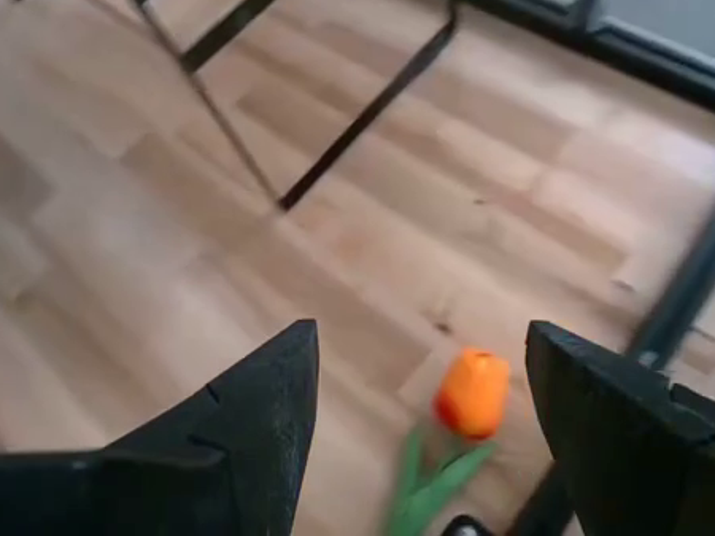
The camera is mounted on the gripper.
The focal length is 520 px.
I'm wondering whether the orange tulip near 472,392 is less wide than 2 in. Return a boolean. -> true
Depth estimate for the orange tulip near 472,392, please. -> 10.4 in
